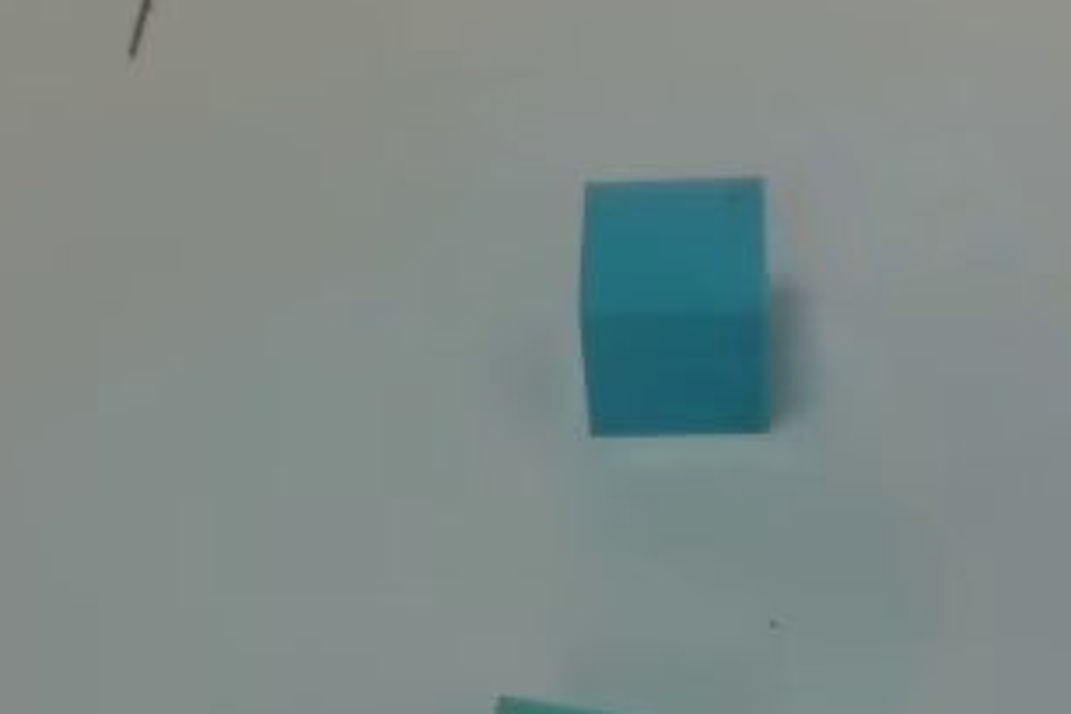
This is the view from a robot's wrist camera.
the blue block near 673,316 physical width ... 3.9cm
